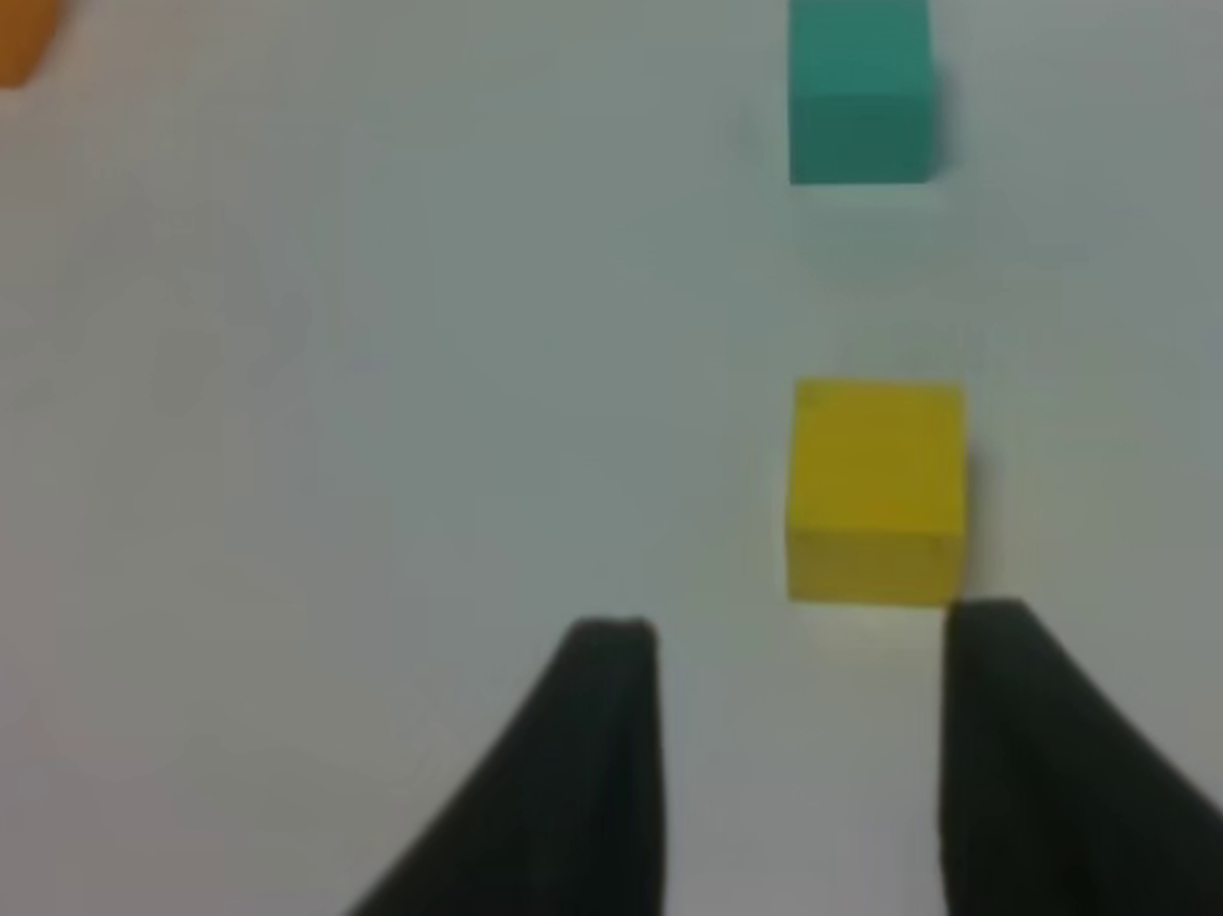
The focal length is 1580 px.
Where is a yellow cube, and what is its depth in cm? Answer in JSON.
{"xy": [875, 492], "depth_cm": 34.2}
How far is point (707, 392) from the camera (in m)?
0.39
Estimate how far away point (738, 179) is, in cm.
43.8
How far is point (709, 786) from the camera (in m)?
0.33
